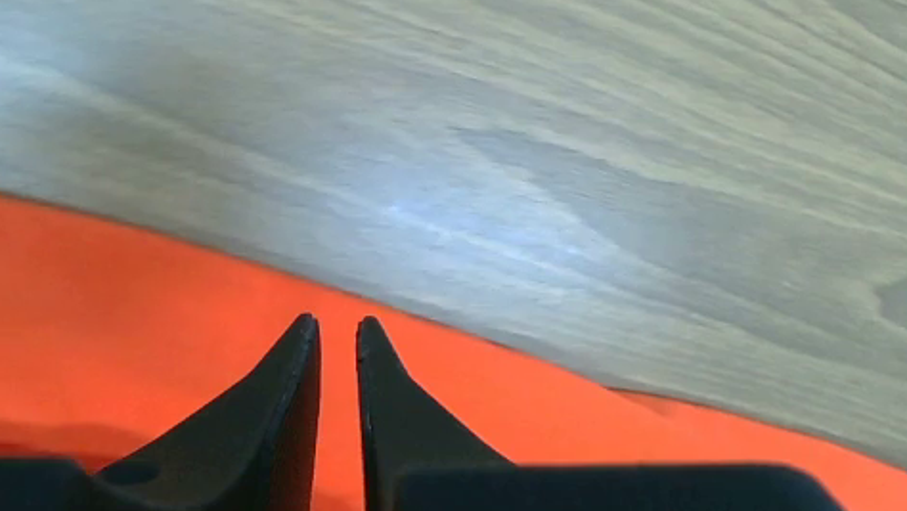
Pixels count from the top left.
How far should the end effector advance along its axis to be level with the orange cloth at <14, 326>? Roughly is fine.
24 mm
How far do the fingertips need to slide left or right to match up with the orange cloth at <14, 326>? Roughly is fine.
Left 84 mm
